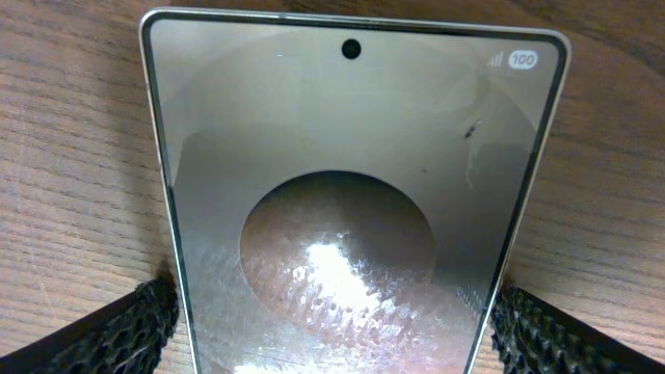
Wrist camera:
larger camera distance the spot at column 387, row 331 or the spot at column 506, row 86 = the spot at column 387, row 331
larger camera distance the spot at column 548, row 281 or the spot at column 45, row 64 = the spot at column 548, row 281
the phone at pixel column 353, row 187 distance to camera = 7.1 cm
sensor-to-spot at column 159, row 285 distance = 8.9 cm
